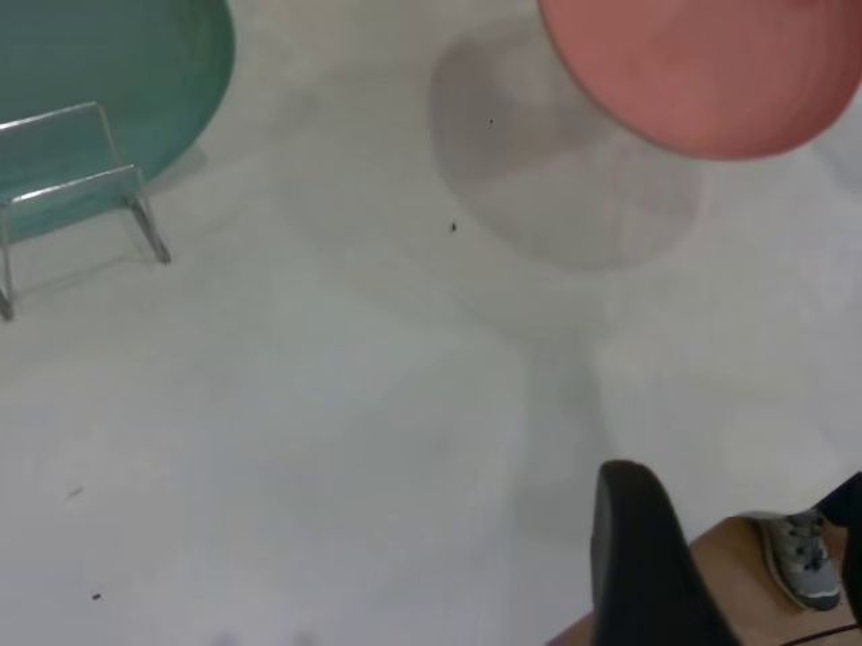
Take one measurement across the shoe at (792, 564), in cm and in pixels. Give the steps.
Actual span ≈ 10.7 cm
Edges: (771, 570), (829, 554)
Span in the image = √((829 - 771)² + (570 - 554)²) = 60 px
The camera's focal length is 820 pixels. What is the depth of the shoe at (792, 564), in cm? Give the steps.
Distance = focal length × actual span / span in the image = 820 × 10.7 / 60 = 146.2 cm
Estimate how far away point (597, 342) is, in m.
0.530
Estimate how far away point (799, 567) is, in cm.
150.9
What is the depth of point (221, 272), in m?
0.468
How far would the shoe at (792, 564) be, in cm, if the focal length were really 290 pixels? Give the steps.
Distance = focal length × actual span / span in the image = 290 × 10.7 / 60 = 51.7 cm
